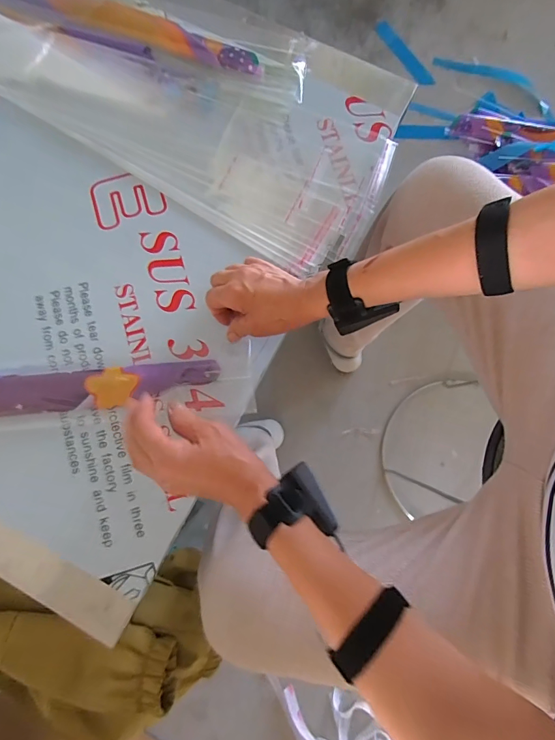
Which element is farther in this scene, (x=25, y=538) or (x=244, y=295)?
(x=25, y=538)

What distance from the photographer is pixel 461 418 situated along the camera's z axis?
2.867 feet

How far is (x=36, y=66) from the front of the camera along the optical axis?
1.658 ft

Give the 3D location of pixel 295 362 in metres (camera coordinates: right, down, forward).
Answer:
(0.040, -0.021, 0.890)

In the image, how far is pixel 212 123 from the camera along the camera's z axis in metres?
0.497

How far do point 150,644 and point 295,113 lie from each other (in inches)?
27.17

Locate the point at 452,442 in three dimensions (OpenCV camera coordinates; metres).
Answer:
(0.387, 0.155, 0.873)

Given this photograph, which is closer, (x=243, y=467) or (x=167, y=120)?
(x=243, y=467)

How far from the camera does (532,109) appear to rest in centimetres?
96.7

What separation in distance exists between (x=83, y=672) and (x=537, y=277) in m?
0.624

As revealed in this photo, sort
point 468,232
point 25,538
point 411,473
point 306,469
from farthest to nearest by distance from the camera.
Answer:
point 411,473 → point 25,538 → point 306,469 → point 468,232

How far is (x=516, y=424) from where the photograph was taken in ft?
1.395

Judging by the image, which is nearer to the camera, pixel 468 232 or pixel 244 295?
pixel 468 232

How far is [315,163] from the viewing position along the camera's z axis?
0.491 meters

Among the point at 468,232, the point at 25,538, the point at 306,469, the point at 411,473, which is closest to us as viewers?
the point at 468,232

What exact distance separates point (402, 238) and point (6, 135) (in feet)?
1.840

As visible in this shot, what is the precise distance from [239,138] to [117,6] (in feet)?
0.879

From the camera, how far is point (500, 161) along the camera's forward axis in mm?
801

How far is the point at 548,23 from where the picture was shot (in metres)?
0.933

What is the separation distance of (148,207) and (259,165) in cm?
15.5

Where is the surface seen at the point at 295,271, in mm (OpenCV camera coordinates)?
(22, -125, 477)

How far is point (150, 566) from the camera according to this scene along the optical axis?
451 millimetres

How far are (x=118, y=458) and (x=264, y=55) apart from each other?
56.1 centimetres
